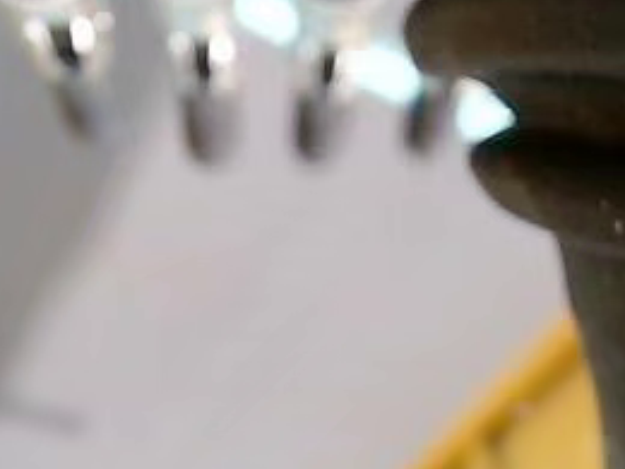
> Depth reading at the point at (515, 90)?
about 63 mm
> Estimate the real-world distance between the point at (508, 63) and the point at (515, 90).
about 5 mm
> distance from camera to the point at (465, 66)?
about 63 mm
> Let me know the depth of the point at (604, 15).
about 51 mm
